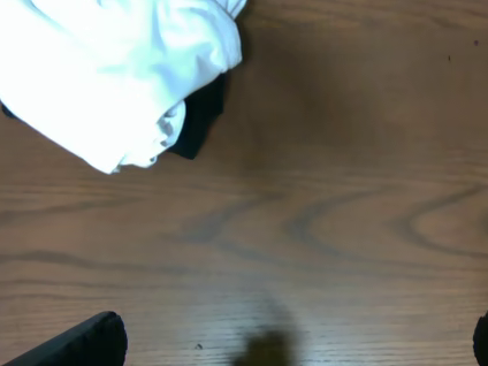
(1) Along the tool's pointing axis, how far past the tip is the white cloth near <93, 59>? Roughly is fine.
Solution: The white cloth near <93, 59>: 23 cm.
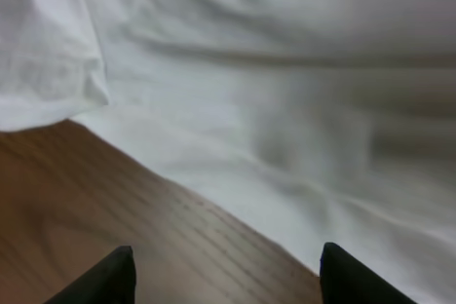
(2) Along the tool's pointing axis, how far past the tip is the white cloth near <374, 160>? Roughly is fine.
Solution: The white cloth near <374, 160>: 6 cm.
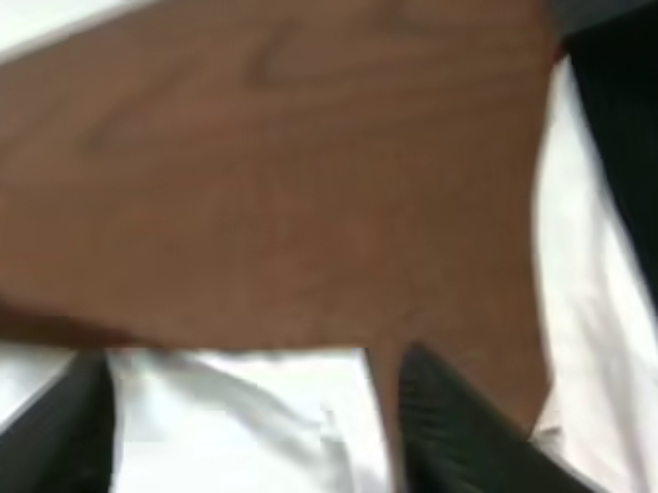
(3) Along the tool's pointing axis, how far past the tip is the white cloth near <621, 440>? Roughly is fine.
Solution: The white cloth near <621, 440>: 13 cm.
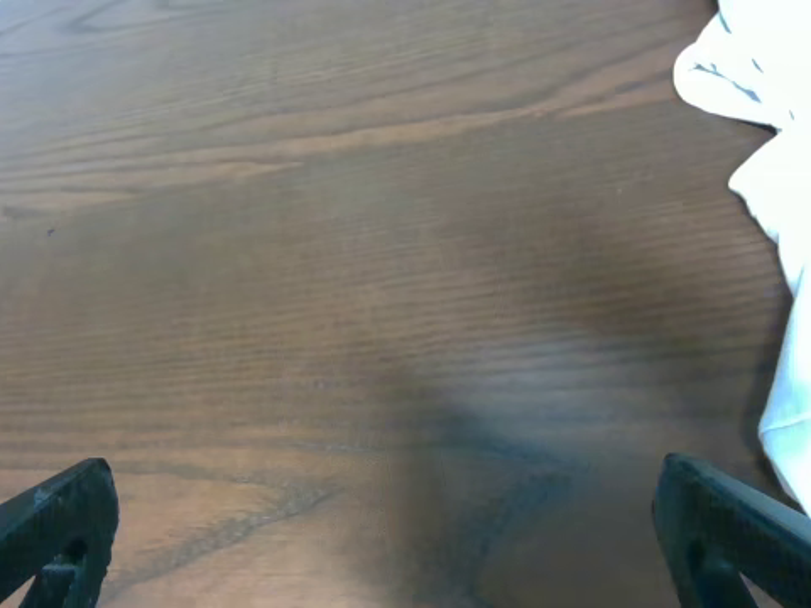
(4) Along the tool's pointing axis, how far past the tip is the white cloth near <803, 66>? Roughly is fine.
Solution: The white cloth near <803, 66>: 18 cm.
